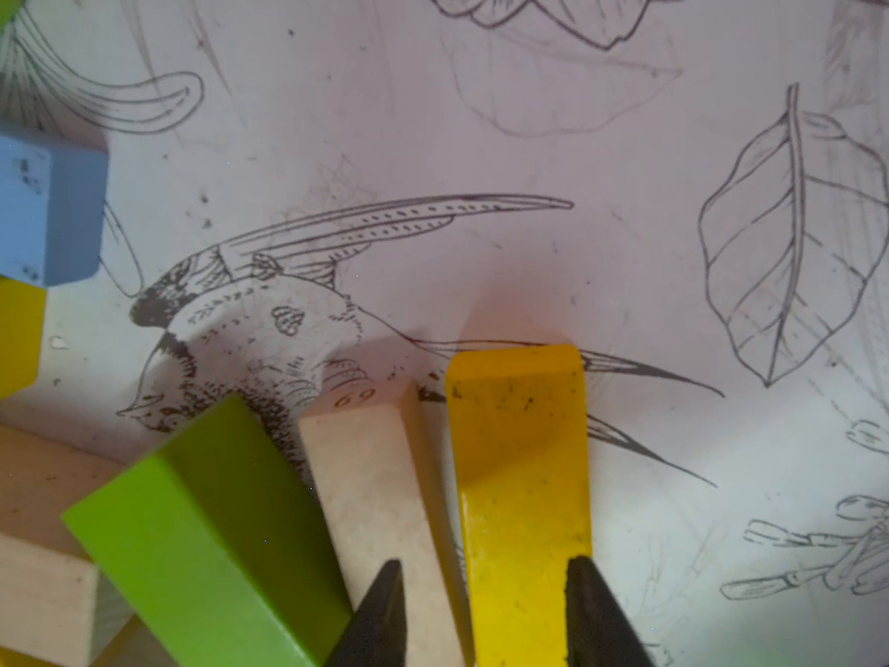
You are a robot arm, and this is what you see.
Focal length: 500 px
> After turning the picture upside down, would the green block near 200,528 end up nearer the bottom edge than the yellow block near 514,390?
no
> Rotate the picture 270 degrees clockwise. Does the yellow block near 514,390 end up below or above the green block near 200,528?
above
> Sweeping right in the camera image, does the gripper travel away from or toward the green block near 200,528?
away from
